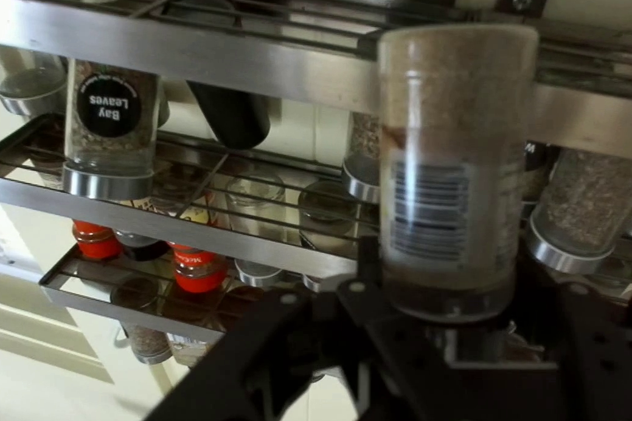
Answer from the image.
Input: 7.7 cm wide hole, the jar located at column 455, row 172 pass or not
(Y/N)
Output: Y
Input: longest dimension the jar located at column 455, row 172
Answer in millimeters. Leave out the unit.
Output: 80
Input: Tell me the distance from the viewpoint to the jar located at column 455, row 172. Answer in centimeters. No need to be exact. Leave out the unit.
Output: 12
